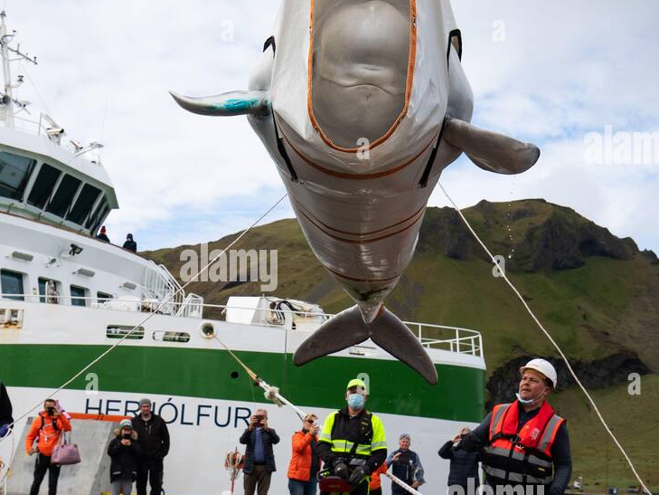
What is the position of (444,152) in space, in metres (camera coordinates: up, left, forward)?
(0.39, -0.47, 3.64)

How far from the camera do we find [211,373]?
15.7 m

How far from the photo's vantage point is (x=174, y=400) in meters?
15.6

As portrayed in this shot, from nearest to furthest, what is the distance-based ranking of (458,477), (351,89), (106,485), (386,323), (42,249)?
(351,89) < (386,323) < (458,477) < (106,485) < (42,249)

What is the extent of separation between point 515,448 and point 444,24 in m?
2.82

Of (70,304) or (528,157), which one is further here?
(70,304)

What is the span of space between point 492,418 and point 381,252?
1797mm

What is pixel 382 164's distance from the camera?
3234mm

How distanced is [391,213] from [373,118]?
0.79m

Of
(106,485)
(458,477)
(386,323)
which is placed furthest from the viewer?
(106,485)

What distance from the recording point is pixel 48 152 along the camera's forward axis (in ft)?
59.6

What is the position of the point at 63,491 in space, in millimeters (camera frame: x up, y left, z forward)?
(-4245, 4610, 14036)

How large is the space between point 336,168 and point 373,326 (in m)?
3.66

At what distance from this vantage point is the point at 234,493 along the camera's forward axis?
15213mm

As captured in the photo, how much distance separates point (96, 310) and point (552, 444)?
39.6ft

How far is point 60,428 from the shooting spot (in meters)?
10.9

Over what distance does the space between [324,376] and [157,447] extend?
519 cm

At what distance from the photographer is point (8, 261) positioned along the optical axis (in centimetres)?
1695

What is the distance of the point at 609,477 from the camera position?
261 feet

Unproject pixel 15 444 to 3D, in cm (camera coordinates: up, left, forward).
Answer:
(-387, 616, 1583)

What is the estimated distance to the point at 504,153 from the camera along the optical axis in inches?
139

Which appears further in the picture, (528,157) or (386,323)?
(386,323)

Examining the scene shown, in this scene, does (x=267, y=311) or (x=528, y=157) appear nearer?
(x=528, y=157)
